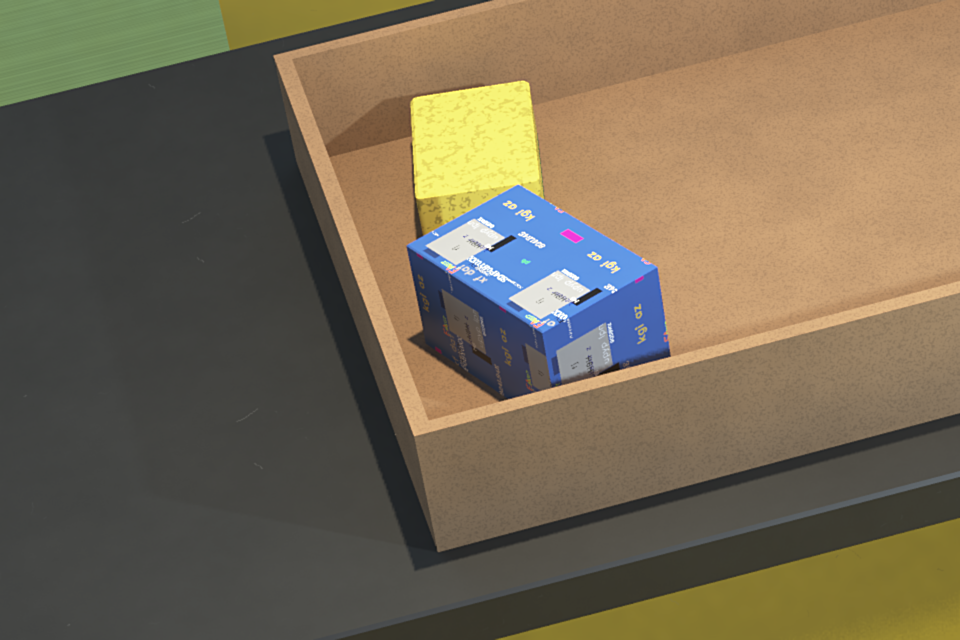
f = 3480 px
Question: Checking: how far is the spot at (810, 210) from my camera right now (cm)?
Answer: ~197 cm

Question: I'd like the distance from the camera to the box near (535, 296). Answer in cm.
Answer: ~182 cm

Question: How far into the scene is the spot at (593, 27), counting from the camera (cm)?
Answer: ~208 cm

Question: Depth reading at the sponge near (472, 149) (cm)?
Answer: ~200 cm

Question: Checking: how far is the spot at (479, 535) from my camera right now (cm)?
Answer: ~177 cm

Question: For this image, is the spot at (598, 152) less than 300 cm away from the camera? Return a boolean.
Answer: true

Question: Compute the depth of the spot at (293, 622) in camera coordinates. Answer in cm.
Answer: ~175 cm

